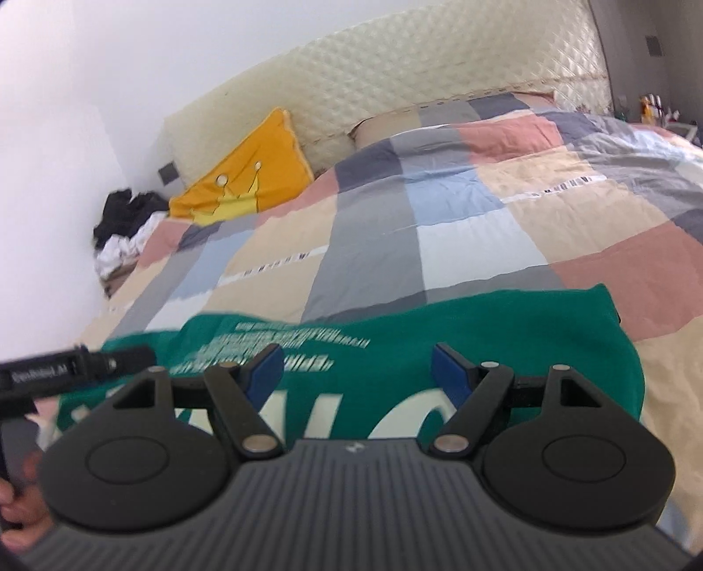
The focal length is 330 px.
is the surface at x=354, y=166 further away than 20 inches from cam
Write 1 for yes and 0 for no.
1
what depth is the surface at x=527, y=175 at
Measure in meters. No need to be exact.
~0.60 meters
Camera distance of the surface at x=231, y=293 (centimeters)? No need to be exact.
~58 centimeters
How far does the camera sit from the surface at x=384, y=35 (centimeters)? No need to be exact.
~89 centimeters
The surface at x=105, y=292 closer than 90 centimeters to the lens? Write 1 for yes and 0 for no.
0
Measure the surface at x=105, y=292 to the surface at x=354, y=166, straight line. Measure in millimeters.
~1344 millimeters
